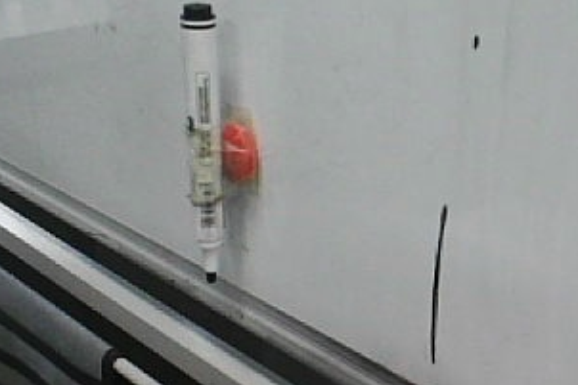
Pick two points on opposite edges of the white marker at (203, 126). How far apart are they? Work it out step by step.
Real size ≈ 13.4 cm
Endpoints: (197, 4), (212, 281)
Size in the image = sqrt((212 - 197)^2 + (281 - 4)^2) = 277 px
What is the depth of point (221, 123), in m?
0.451
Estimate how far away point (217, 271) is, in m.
0.495
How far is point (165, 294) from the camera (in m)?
0.551
